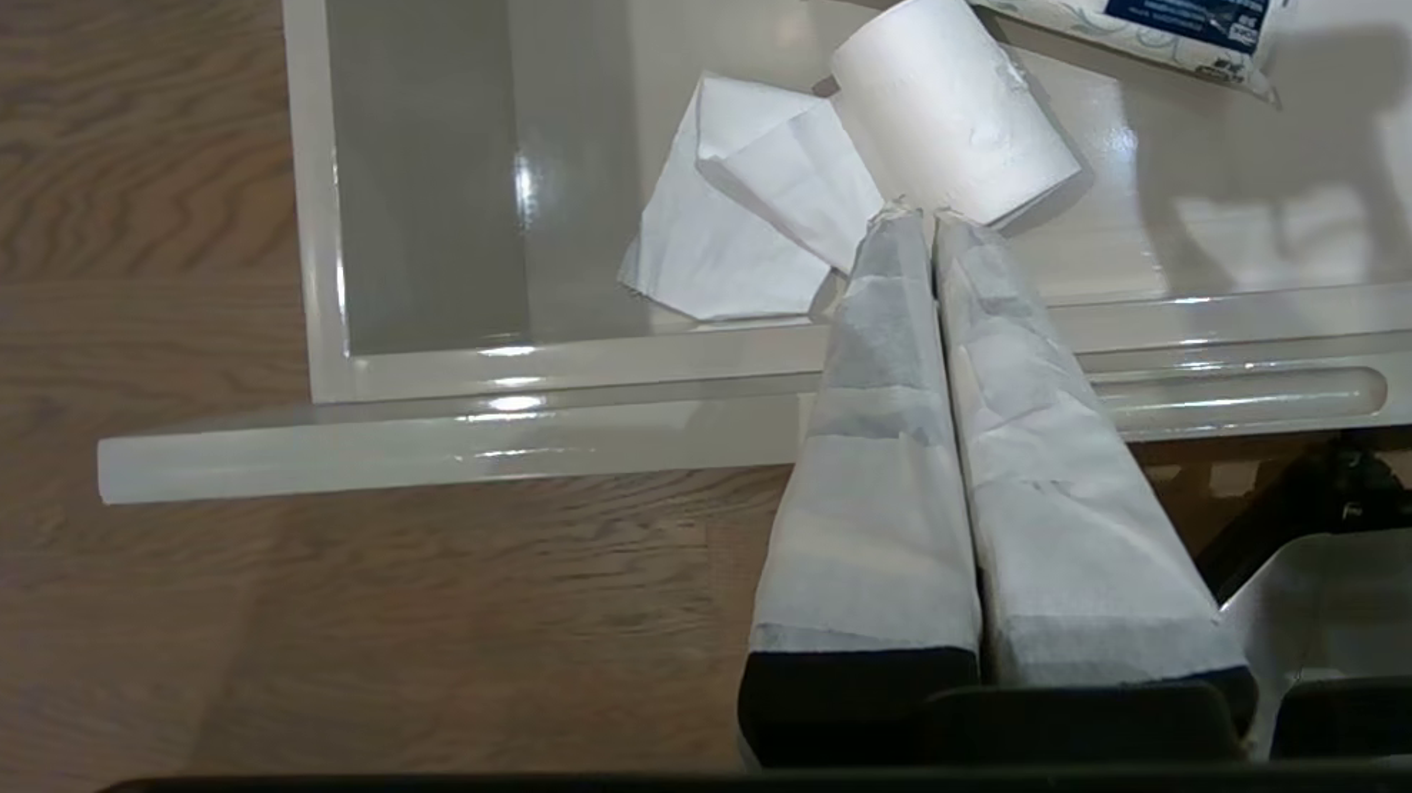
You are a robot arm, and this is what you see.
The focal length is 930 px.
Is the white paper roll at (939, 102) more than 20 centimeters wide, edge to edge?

no

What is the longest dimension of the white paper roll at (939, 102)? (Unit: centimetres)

10.1

